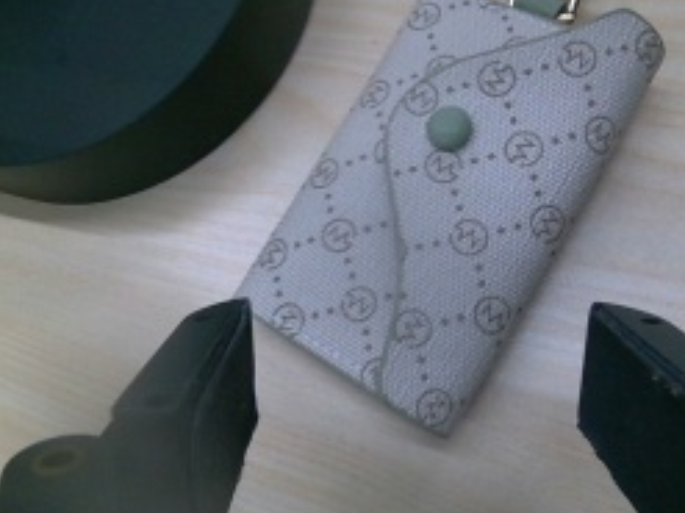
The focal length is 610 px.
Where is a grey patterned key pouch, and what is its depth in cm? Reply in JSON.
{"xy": [458, 201], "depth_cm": 13.8}
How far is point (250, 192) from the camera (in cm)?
17.8
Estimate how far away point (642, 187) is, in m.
0.151
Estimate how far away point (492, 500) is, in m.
0.146
